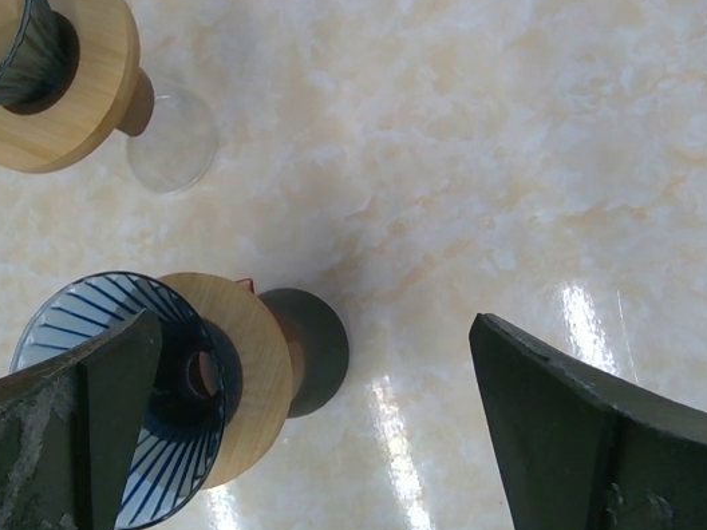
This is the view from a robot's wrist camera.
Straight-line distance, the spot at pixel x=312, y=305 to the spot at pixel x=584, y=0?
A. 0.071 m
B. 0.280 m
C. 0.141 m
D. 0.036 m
B
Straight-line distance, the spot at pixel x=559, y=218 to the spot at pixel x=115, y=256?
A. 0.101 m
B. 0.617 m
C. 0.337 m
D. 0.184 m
C
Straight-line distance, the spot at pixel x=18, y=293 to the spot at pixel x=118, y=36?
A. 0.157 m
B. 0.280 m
B
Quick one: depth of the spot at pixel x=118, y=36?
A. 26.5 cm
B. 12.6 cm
A
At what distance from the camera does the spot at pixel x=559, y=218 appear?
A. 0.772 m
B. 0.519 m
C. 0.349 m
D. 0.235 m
C
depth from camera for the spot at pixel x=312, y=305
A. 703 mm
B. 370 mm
B
